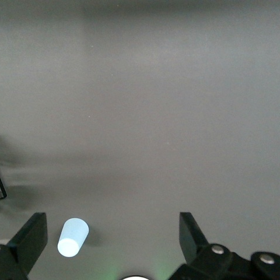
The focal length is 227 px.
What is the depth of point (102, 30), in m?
0.532
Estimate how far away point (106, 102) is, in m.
0.573
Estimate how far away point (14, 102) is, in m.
0.582
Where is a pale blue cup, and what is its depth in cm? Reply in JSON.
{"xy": [73, 237], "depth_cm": 58.9}
